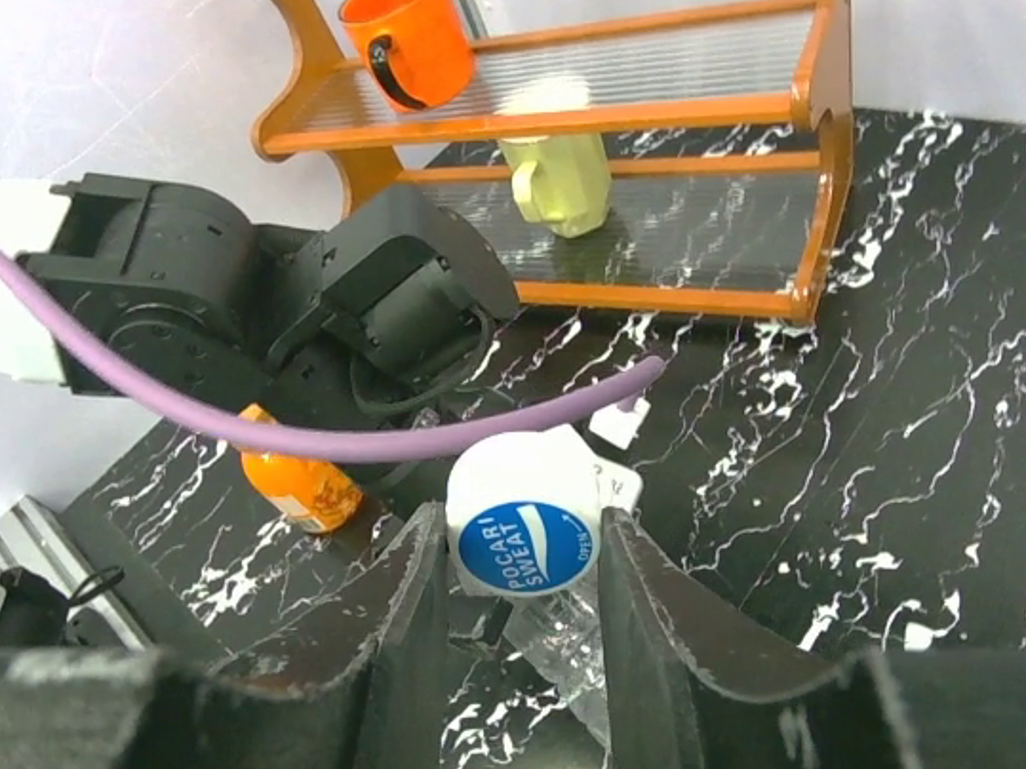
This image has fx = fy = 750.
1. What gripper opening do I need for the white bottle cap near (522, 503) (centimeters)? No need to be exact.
3 cm
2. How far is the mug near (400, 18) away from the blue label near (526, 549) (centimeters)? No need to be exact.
53 cm
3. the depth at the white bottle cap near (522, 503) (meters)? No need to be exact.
0.13 m
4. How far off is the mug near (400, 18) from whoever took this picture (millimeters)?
546 mm
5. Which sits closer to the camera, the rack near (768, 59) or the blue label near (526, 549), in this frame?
the blue label
